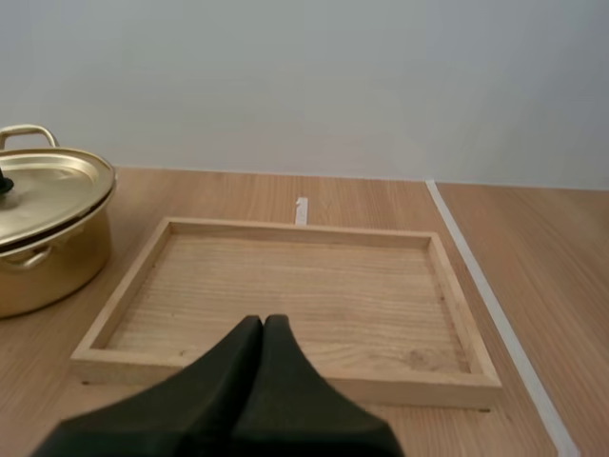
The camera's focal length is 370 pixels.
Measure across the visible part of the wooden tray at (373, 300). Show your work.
True size ≈ 25.9 cm
Edges: (109, 301), (474, 321)
Size in the image = √((474 - 109)² + (321 - 301)²) = 366 px
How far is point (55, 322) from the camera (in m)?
0.273
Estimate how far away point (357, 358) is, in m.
0.249
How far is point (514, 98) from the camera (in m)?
0.420
